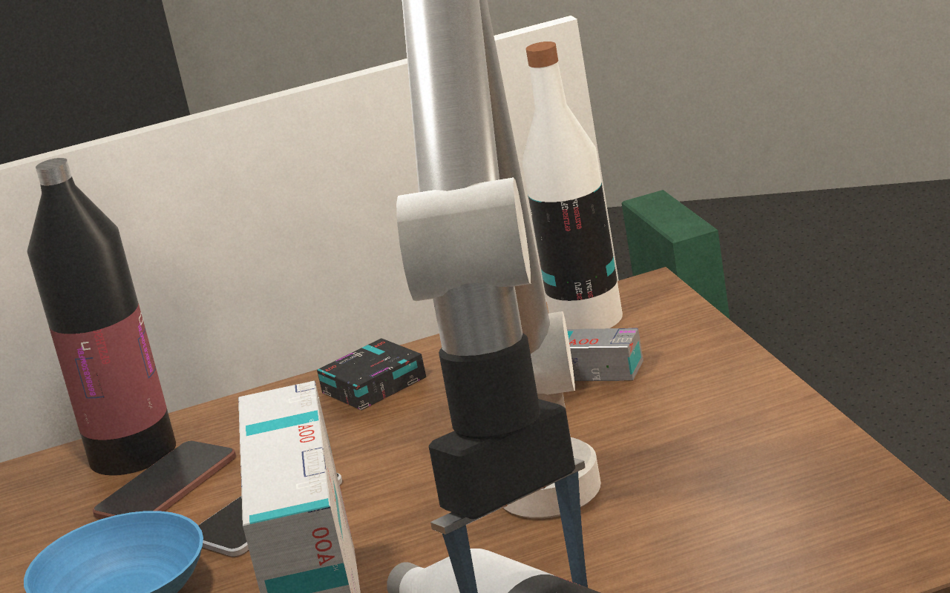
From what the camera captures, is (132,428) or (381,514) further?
(132,428)

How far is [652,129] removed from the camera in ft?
13.557

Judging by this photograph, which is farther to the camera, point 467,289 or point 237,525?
point 237,525

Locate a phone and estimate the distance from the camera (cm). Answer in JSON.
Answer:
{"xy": [167, 479], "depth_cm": 183.3}

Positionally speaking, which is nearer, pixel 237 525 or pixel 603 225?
pixel 237 525

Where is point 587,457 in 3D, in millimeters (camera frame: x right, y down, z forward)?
(98, 140, 1673)

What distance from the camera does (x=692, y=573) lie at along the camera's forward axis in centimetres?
154.1

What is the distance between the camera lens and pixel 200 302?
218.0 centimetres

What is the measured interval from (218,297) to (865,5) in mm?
2132

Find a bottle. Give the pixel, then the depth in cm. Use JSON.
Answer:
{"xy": [97, 328], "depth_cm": 181.6}

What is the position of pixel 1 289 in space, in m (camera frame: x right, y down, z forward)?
(-0.519, -0.008, 2.105)

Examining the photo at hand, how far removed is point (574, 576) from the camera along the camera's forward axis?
4.398 ft

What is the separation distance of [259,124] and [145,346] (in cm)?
36.9

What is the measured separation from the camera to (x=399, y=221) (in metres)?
1.213

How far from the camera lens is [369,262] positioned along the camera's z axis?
2.226 meters

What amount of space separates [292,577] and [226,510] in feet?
1.145

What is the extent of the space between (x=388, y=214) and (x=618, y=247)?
184.4cm

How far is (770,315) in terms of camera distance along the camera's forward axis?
3.591m

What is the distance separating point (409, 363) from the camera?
193.9cm
